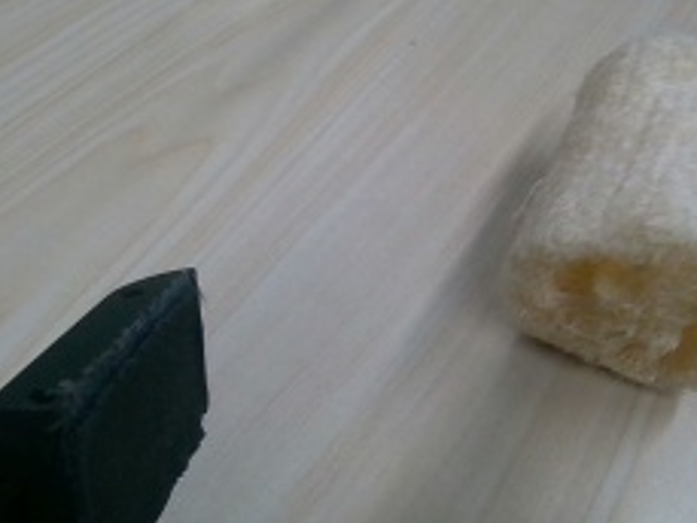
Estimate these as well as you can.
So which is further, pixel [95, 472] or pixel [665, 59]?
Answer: pixel [665, 59]
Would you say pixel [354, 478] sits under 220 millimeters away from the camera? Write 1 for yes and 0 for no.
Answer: 1
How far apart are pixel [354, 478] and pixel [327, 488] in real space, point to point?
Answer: 7 millimeters
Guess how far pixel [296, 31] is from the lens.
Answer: 253 millimeters
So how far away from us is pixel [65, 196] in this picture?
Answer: 206 millimeters
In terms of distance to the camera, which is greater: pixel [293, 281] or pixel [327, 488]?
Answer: pixel [293, 281]
